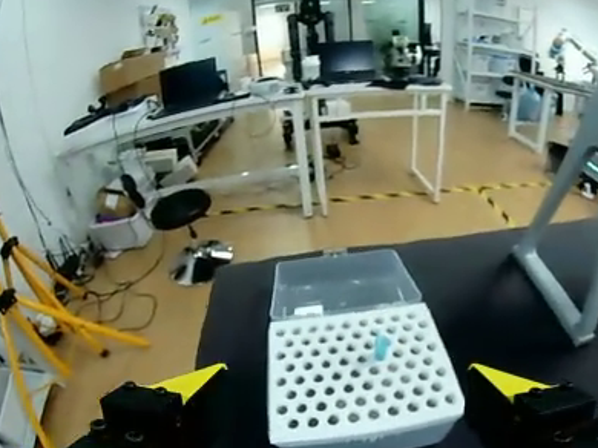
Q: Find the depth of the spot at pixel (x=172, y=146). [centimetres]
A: Depth: 279.7cm.
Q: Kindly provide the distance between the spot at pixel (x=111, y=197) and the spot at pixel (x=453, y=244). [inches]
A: About 76.4in apart.
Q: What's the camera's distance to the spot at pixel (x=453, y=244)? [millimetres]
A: Approximately 404mm.
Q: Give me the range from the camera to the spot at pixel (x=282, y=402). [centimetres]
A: It's about 19.2cm away.
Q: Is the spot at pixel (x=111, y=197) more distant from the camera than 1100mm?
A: yes
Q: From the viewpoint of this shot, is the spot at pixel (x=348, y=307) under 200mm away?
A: no
